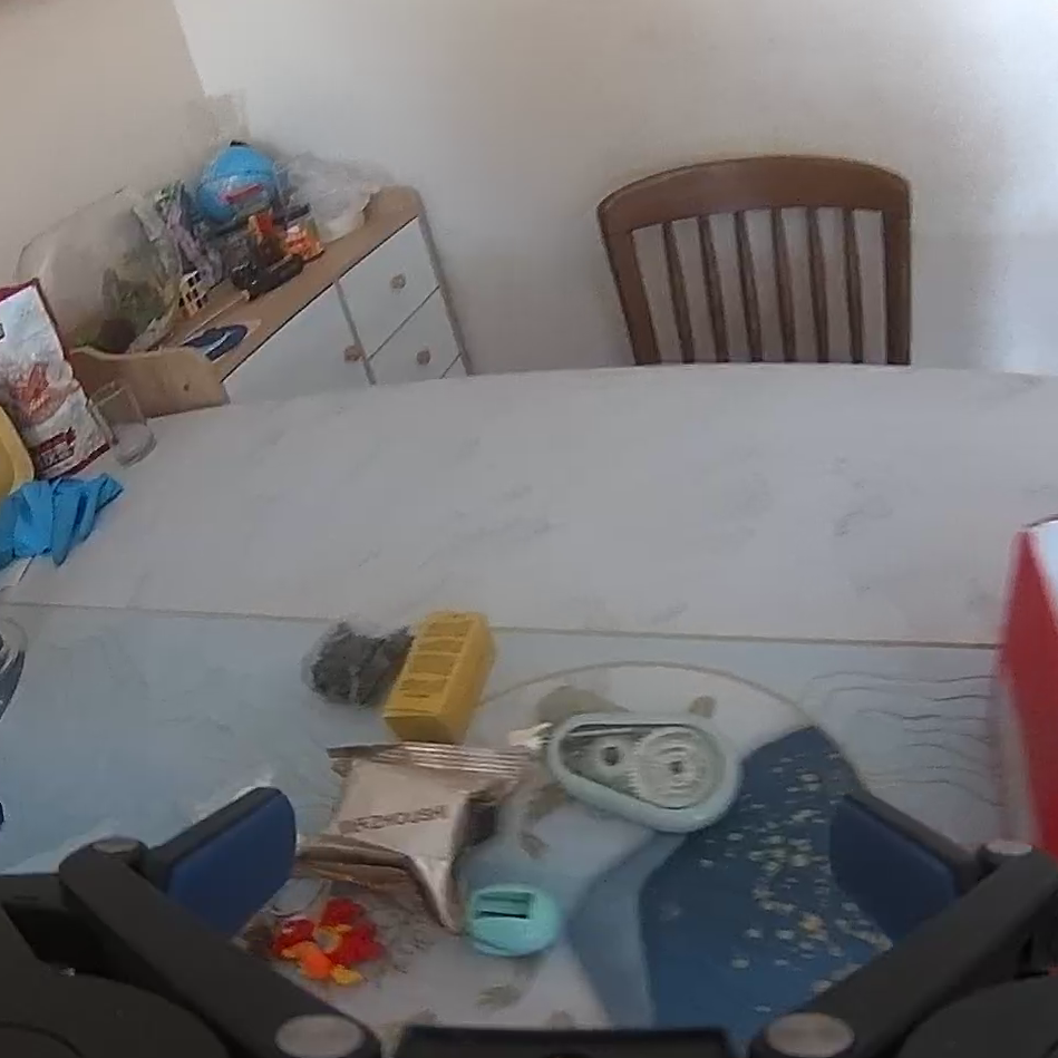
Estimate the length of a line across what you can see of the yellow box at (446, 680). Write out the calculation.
Physical size ≈ 4.3 cm
Endpoints: (406, 663), (482, 695)
Size in the image = √((482 − 406)² + (695 − 663)²) = 82 px
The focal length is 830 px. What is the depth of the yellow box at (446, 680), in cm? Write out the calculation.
Distance = focal length × physical size / size in the image = 830 × 4.3 / 82 = 43.5 cm
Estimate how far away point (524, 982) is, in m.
0.31
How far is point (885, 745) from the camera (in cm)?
35.7
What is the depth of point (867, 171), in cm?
98.2
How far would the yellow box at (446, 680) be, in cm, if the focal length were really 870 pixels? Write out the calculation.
Distance = focal length × physical size / size in the image = 870 × 4.3 / 82 = 45.6 cm
